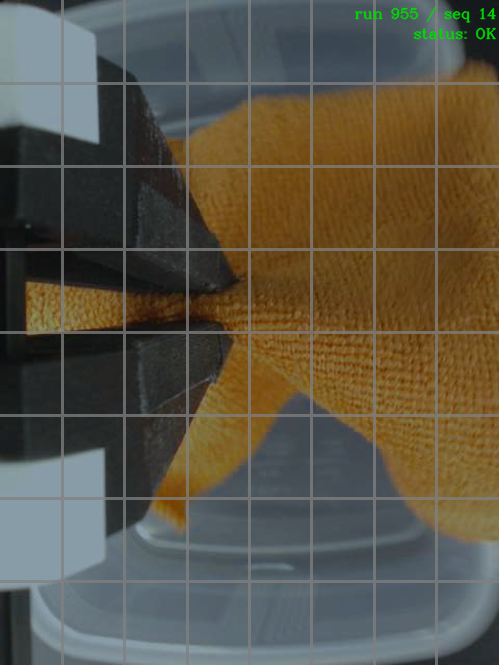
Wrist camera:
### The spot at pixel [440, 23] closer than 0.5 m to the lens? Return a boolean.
True

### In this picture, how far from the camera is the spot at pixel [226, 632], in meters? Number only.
0.241

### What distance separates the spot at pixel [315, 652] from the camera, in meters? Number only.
0.232

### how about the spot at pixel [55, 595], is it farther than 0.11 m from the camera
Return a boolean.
True

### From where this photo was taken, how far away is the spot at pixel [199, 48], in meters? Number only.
0.247

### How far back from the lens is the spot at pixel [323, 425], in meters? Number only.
0.271

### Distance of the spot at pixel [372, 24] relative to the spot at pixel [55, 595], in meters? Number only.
0.238

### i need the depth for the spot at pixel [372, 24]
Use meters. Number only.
0.238

